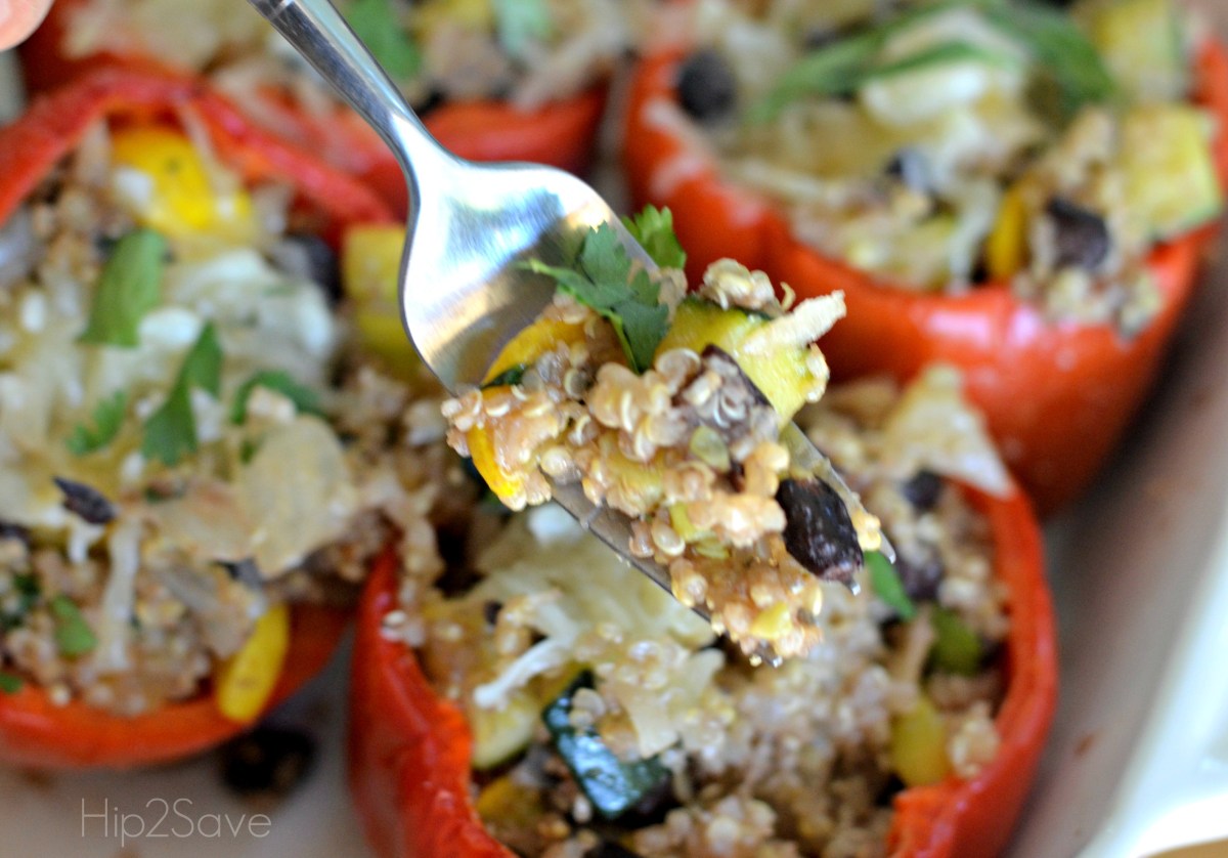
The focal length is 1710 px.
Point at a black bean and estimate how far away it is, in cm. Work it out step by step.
Position in the image: (819, 530)
Endpoints: (791, 479), (848, 583)
Size in the image = √((848 − 791)² + (583 − 479)²) = 119 px
Real size ≈ 1.2 cm
Depth = focal length × real size / size in the image = 1710 × 1.2 / 119 = 17.2 cm
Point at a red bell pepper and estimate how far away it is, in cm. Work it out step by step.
Position in the image: (437, 733)
Endpoints: (354, 753), (1051, 703)
Size in the image = √((1051 − 354)² + (753 − 703)²) = 699 px
Real size ≈ 8.1 cm
Depth = focal length × real size / size in the image = 1710 × 8.1 / 699 = 19.8 cm
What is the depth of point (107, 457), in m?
0.207
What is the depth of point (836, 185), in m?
0.237
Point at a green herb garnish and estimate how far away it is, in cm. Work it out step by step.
Position in the image: (614, 293)
Endpoints: (579, 249), (656, 349)
Size in the image = √((656 − 579)² + (349 − 249)²) = 126 px
Real size ≈ 1.3 cm
Depth = focal length × real size / size in the image = 1710 × 1.3 / 126 = 17.6 cm
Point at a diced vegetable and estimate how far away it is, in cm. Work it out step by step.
Position in the image: (731, 339)
Endpoints: (677, 310), (804, 391)
Size in the image = √((804 − 677)² + (391 − 310)²) = 151 px
Real size ≈ 1.5 cm
Depth = focal length × real size / size in the image = 1710 × 1.5 / 151 = 17.0 cm
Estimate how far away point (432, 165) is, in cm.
18.2
